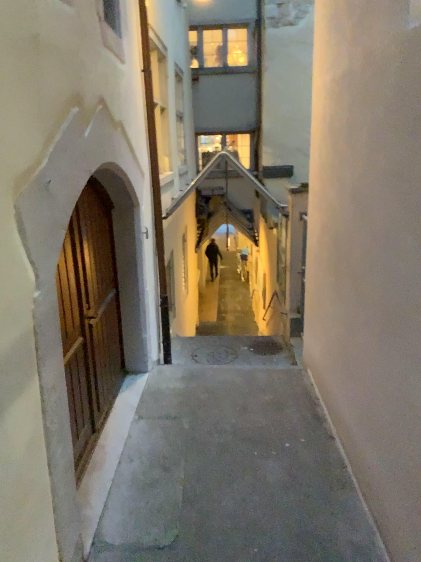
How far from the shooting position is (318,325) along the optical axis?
441cm

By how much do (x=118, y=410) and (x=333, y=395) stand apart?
1.90 m

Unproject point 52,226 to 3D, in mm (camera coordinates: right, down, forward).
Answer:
(-721, -224, 2117)

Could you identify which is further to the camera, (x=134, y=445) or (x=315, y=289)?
(x=315, y=289)

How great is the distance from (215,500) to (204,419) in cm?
100

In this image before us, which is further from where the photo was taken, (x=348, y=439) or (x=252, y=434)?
(x=252, y=434)

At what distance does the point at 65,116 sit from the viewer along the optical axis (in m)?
2.31

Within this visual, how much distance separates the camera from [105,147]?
3232 millimetres

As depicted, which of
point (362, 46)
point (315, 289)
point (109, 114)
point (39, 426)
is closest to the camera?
point (39, 426)

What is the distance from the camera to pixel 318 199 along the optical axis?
4277mm

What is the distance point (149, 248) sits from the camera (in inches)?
194

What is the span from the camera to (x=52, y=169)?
2.12m

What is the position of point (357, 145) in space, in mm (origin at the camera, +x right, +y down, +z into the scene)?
(946, -831, 2949)

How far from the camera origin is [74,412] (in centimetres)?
327

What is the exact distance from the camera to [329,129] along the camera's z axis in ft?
12.3

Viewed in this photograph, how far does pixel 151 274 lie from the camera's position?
4.97 metres

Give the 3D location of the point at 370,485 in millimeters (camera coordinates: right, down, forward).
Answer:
(954, 1245, 2730)

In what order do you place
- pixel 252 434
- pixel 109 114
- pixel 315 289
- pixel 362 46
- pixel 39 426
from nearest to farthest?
pixel 39 426 < pixel 362 46 < pixel 109 114 < pixel 252 434 < pixel 315 289

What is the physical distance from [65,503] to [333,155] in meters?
2.98

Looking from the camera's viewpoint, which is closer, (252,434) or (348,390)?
(348,390)

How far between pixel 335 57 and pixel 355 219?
1.36 meters

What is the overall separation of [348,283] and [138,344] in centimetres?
253

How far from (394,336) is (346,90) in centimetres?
177
